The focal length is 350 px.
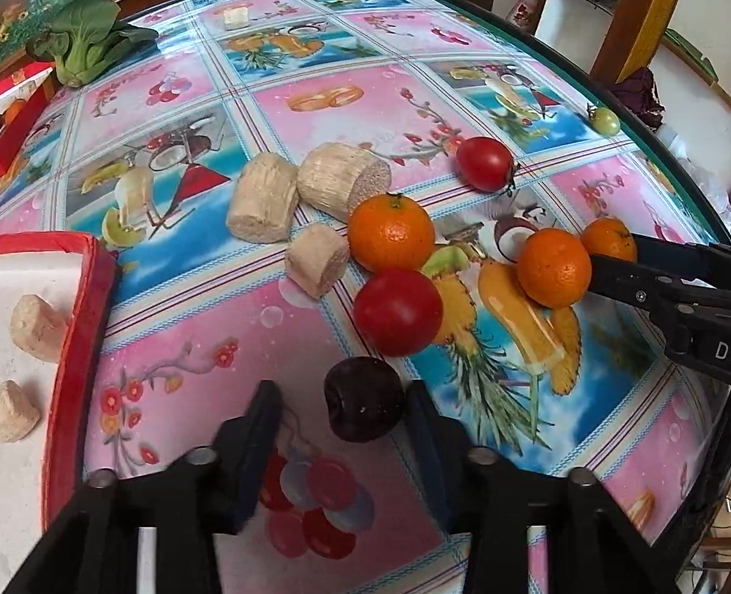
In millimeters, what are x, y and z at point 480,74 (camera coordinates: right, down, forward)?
(104, -194, 251)

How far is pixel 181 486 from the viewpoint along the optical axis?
0.061 meters

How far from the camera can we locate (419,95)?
0.221m

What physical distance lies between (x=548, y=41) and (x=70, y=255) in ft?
4.968

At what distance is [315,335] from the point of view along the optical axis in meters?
0.136

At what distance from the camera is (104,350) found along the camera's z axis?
0.404ft

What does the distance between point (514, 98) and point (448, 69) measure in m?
0.061

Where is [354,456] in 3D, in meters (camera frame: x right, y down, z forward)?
(-0.003, 0.057, 0.116)

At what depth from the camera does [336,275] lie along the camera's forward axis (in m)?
0.141

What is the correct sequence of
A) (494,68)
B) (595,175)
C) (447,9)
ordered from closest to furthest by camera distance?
(595,175), (494,68), (447,9)

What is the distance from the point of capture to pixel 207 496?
0.064 meters

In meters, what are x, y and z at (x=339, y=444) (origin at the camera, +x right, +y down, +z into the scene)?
(-0.009, 0.053, 0.118)

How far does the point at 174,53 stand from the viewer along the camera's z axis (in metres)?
0.250

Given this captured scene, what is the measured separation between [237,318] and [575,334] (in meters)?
0.153

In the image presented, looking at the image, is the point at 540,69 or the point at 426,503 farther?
the point at 540,69

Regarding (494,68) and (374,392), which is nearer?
(374,392)

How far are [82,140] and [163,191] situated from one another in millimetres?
129

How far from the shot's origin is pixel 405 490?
0.365 ft

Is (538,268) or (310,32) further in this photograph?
(310,32)

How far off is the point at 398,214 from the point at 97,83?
358 mm

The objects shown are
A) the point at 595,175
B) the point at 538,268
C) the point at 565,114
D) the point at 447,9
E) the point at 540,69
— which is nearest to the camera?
the point at 538,268

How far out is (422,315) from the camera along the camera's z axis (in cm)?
11.7

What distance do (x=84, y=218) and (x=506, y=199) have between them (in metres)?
0.245
